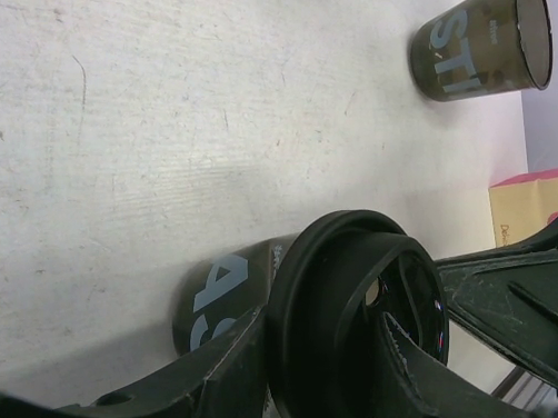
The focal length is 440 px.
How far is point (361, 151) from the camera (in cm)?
31.3
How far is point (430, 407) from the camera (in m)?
0.071
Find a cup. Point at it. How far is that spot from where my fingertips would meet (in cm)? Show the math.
Where the fingertips would meet: at (319, 319), depth ≈ 14.9 cm
Cup: at (488, 47), depth ≈ 31.5 cm
Ahead = object depth − fingertip depth = 31.5 − 14.9 = 16.6 cm
Right of the fingertips ≈ 11.7 cm
Down from the fingertips ≈ -17.8 cm
Total distance = √(ahead² + right² + down²) = √(16.6² + 11.7² + (-17.8)²) = 27.0 cm
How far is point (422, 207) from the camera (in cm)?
37.7
